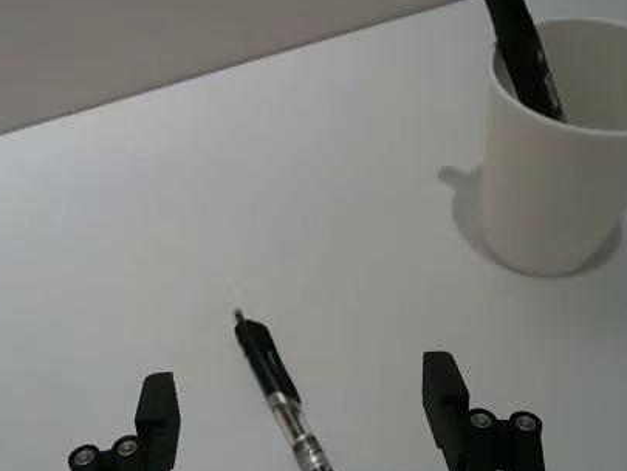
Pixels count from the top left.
* **deeper of the surface at (140, 72) and the pen seen at (280, 405):** surface at (140, 72)
* **camera-to-surface at (93, 281) distance (mm):** 342
* **the surface at (349, 25) to the surface at (494, 134) depth separation (mm):** 220
* **the surface at (197, 276) depth from viewpoint (mm):** 343
* **the surface at (236, 5) camera range (mm):** 445
* **camera range to the surface at (270, 293) (mm):** 334
